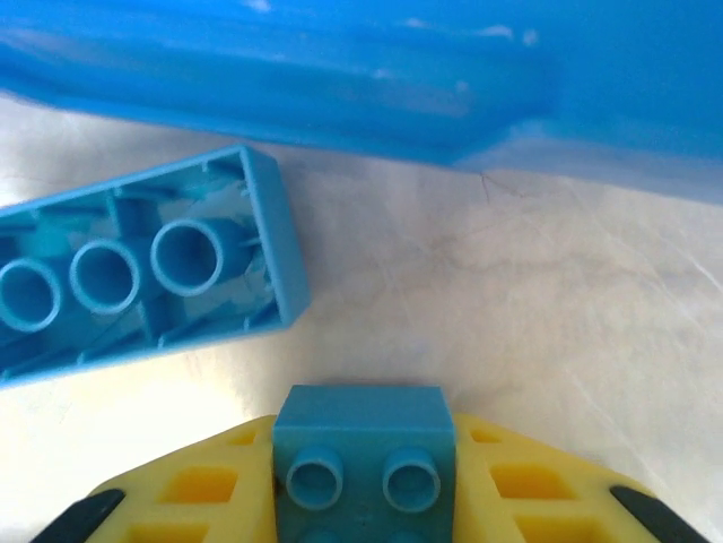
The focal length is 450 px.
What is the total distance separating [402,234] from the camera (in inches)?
3.73

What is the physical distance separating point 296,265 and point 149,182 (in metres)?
0.03

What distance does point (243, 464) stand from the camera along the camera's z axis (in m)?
0.07

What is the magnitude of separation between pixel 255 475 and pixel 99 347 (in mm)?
50

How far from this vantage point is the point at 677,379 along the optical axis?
0.09 m

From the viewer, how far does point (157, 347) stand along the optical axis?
0.08 meters

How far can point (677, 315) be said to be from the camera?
0.09 m

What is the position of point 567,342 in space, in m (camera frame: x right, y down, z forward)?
(0.045, 0.015, 0.095)

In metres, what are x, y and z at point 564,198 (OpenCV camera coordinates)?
(0.043, -0.015, 0.091)

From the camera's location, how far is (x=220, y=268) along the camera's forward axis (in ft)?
0.24

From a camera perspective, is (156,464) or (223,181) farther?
(223,181)

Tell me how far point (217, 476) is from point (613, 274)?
0.280 ft

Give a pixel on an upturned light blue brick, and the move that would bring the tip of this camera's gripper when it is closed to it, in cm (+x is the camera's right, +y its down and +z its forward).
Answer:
(136, 272), offset (-4.0, -3.5, -1.6)

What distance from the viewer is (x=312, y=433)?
74mm

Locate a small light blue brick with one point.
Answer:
[363,453]

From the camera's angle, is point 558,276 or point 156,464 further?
point 558,276

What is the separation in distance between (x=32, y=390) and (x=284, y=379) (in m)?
0.06

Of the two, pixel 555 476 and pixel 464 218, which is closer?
pixel 555 476

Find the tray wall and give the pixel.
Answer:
(340, 78)

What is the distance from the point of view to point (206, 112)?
0.221ft
